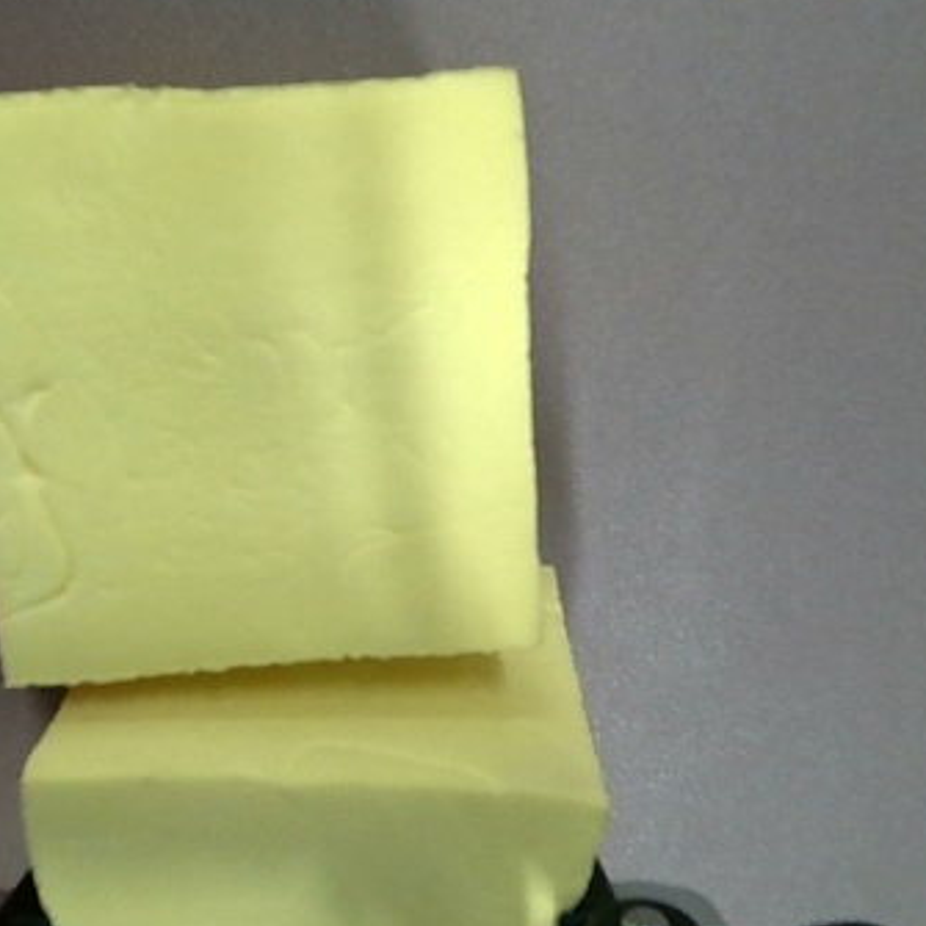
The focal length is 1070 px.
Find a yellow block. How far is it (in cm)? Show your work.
Position in the image: (241, 305)
Opposite edges: (230, 90), (258, 662)
Span in pixels = √((258 - 230)² + (662 - 90)²) = 573 px
Real span ≈ 6.1 cm
Distance = focal length × real span / span in pixels = 1070 × 6.1 / 573 = 11.4 cm
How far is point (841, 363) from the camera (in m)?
0.175
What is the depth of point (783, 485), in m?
0.178
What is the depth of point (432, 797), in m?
0.114
